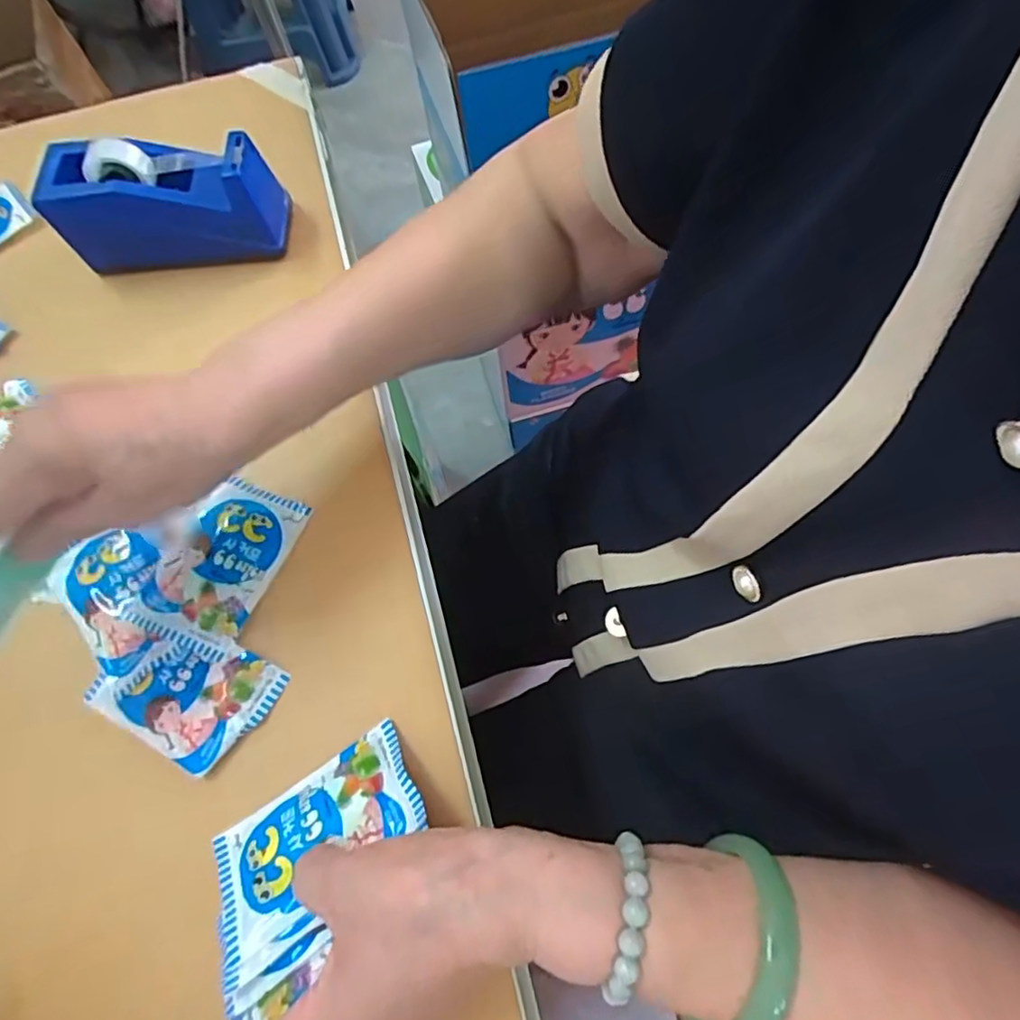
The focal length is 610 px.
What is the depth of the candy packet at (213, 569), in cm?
36.4
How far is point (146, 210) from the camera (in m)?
0.416
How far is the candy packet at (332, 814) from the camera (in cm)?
29.6
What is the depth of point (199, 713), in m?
0.337
